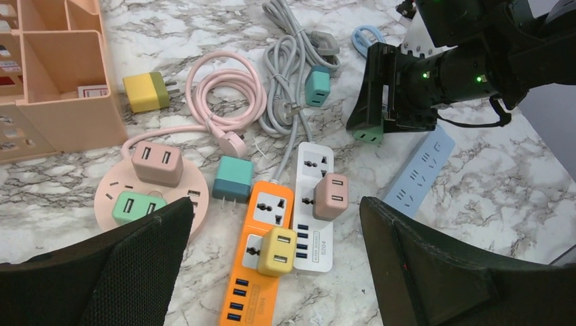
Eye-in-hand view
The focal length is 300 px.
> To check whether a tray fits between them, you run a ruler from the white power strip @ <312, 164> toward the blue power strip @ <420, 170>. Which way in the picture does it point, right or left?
right
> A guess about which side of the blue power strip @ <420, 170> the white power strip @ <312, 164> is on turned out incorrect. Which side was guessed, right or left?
right
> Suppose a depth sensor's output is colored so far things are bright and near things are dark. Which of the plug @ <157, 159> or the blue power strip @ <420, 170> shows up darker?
the plug
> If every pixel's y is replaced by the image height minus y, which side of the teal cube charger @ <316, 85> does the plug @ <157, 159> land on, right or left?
left
